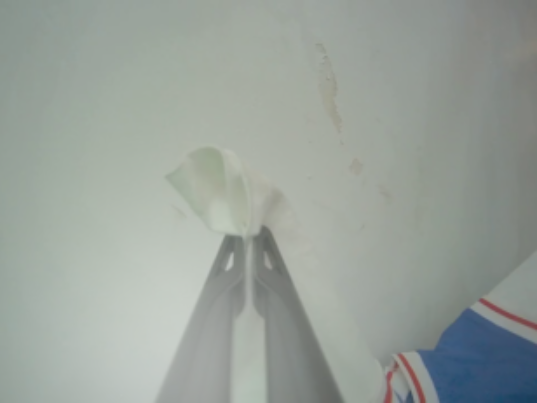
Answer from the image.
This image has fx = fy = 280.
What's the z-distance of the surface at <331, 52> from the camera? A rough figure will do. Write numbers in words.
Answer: Thirty-four centimetres.
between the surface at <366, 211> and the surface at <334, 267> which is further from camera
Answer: The surface at <366, 211>.
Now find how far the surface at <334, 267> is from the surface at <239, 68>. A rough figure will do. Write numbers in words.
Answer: Twenty-two centimetres.
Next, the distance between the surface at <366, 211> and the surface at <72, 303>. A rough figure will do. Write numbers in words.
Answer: Twenty-nine centimetres.
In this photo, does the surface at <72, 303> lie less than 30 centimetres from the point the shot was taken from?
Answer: Yes.
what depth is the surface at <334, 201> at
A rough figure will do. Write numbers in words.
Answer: Thirty centimetres.
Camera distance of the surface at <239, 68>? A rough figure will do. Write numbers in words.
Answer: Twenty-eight centimetres.
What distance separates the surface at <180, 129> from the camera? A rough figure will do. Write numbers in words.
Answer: Twenty-five centimetres.
